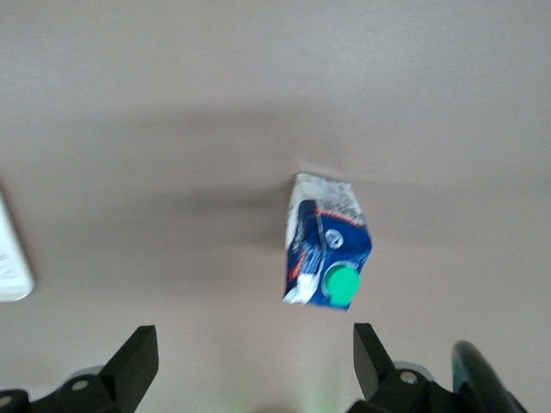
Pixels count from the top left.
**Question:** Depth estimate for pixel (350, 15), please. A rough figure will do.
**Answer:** It's about 15 inches away.

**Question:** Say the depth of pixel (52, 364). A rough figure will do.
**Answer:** Somewhere near 24 inches.

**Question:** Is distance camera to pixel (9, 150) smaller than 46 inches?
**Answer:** yes

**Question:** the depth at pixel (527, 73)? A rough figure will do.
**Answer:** 16 inches.

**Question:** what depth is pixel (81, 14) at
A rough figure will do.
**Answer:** Looks like 16 inches.

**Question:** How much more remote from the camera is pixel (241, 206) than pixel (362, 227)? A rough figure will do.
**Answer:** About 6 inches.

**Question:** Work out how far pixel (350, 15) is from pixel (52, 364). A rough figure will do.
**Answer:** That's roughly 30 inches.

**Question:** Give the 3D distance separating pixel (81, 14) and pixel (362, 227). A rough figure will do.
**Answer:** Looks like 17 inches.

